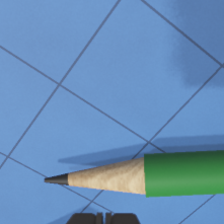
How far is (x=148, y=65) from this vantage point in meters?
0.149

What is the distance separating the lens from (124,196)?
18.3 centimetres

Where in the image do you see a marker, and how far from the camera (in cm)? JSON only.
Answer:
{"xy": [193, 173], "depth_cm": 15.3}

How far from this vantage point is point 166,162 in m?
0.156

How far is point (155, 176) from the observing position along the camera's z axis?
15.4 centimetres

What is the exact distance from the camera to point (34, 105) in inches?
6.33
